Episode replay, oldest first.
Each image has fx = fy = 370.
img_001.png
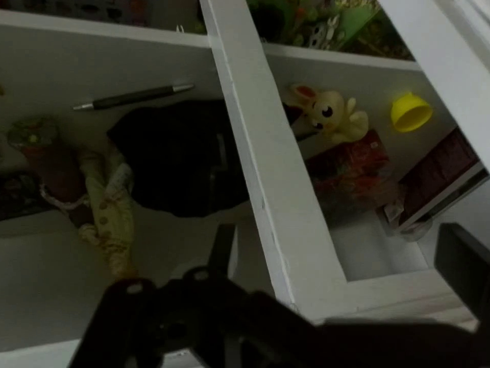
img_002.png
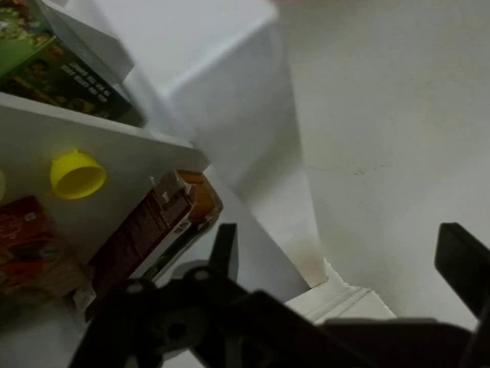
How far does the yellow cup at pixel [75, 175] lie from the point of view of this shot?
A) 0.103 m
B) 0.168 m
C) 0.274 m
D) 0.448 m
D

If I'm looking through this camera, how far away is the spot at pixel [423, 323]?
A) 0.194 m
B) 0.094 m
B

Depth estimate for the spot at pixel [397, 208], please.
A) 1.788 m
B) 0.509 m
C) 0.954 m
B

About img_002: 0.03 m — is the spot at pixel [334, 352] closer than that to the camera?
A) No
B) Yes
A

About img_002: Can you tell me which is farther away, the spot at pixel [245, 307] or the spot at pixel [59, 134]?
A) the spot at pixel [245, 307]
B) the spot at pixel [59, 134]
B

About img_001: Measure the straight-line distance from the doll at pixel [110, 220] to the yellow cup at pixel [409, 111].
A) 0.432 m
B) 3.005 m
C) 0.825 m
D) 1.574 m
A

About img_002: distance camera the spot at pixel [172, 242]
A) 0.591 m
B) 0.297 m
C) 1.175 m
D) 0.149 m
A

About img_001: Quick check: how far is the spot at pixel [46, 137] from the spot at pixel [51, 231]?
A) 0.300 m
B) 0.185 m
A

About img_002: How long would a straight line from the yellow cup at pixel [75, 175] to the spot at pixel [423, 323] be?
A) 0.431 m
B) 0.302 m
A

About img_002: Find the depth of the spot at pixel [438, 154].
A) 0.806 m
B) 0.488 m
B

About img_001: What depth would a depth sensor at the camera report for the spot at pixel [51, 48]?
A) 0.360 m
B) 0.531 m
A

